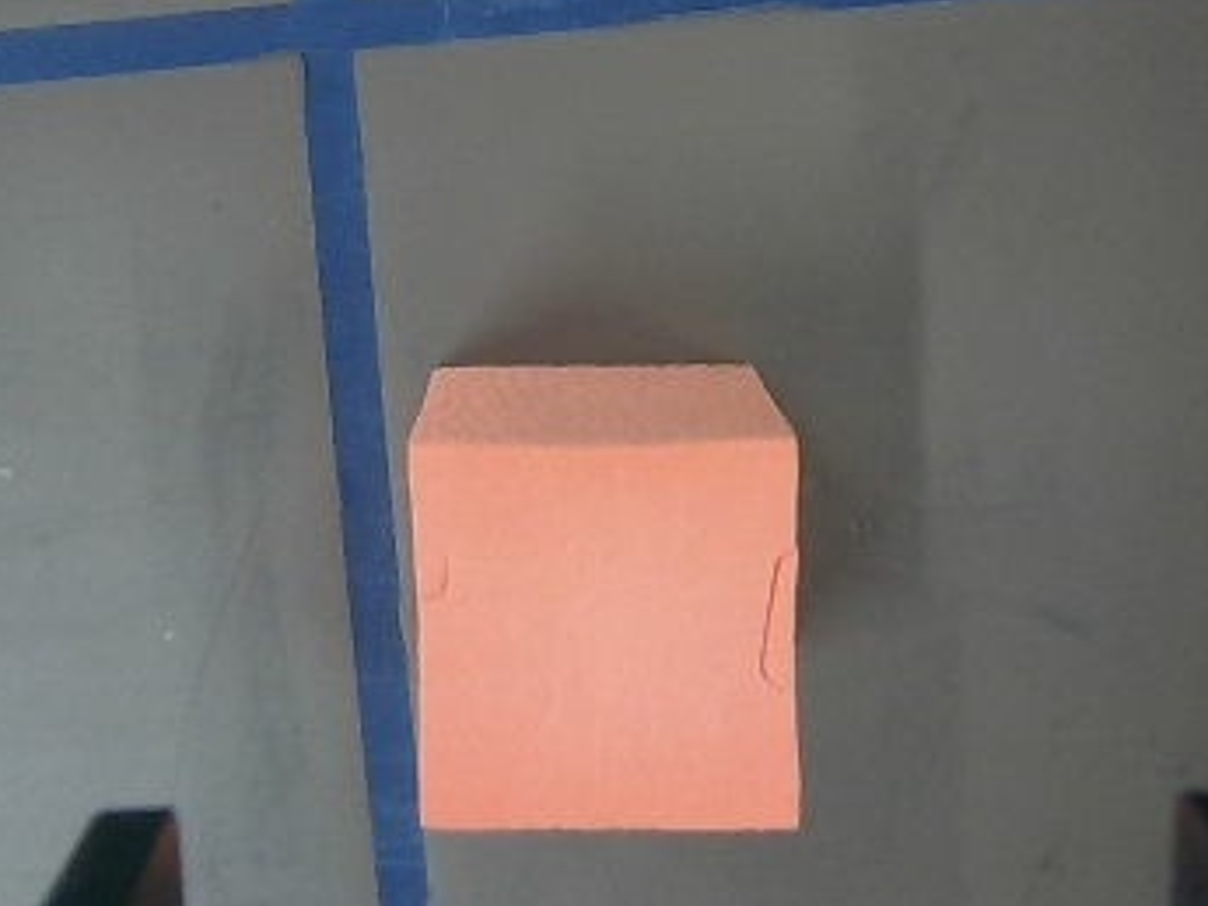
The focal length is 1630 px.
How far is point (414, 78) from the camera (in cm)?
29.7
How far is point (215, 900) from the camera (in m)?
0.32
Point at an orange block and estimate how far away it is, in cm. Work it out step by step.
Pixel: (604, 508)
Endpoints: (419, 600), (794, 596)
Span in pixels = sqrt((794 - 419)**2 + (600 - 596)**2) = 375 px
Physical span ~ 5.7 cm
Depth = focal length * physical span / span in pixels = 1630 * 5.7 / 375 = 24.8 cm
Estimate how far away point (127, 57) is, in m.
0.30
